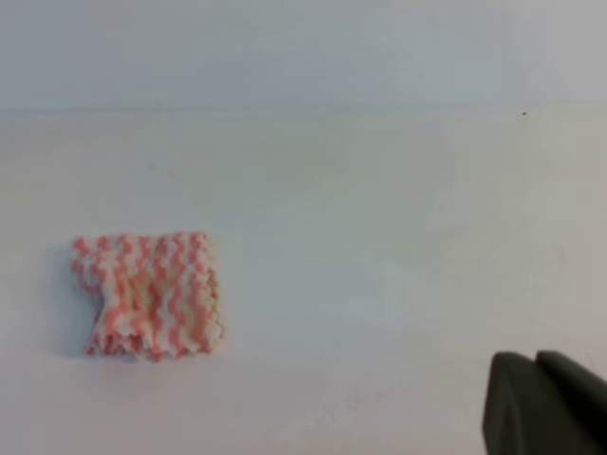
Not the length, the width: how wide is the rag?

7.5 cm

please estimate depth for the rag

38.2 cm

